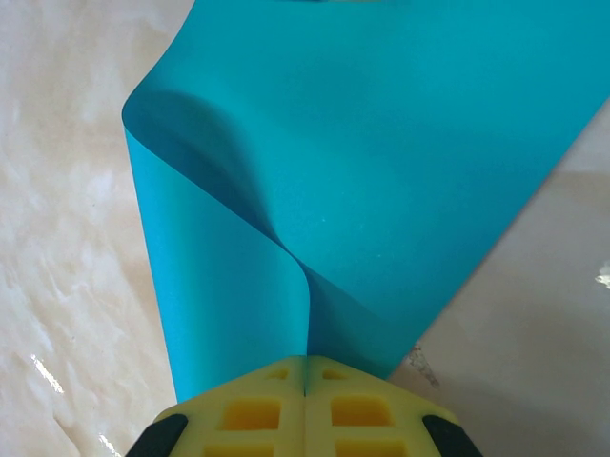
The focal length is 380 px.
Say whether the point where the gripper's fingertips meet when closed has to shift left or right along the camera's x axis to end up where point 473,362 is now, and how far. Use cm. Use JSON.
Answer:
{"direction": "right", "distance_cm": 3.4}

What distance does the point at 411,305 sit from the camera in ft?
0.27

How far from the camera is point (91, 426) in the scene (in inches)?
5.44

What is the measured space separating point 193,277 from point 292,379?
1.76 inches

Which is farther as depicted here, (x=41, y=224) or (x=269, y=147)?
(x=41, y=224)

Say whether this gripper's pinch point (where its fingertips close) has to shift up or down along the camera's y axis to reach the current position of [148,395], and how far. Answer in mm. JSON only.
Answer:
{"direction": "down", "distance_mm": 19}

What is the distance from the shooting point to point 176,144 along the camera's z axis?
106 mm

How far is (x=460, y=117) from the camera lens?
0.07 m

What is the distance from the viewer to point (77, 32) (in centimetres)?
12.2

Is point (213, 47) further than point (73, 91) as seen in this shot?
No

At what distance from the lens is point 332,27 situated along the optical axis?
8.4cm

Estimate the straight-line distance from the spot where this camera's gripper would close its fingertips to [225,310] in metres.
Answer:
0.03

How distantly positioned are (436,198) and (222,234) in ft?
0.18

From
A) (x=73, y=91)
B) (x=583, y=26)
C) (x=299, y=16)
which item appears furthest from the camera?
(x=73, y=91)

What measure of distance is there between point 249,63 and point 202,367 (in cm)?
8.4

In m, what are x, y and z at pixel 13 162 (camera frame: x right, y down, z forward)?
(-0.114, -0.028, 0.145)

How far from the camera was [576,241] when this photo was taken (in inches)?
2.67

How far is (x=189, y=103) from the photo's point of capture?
0.339 ft

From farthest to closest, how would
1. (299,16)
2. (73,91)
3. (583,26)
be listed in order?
(73,91) > (299,16) > (583,26)

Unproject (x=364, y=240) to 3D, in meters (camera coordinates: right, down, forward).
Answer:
(0.013, 0.002, 0.084)

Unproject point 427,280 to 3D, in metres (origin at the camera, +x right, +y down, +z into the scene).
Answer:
(0.026, 0.010, 0.079)

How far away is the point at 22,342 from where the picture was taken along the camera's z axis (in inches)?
6.07

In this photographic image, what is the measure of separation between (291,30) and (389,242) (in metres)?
0.06

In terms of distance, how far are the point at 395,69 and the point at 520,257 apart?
46 millimetres

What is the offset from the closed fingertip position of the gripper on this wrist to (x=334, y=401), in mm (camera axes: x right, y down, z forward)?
(5, -4, -24)

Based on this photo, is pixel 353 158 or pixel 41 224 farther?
pixel 41 224
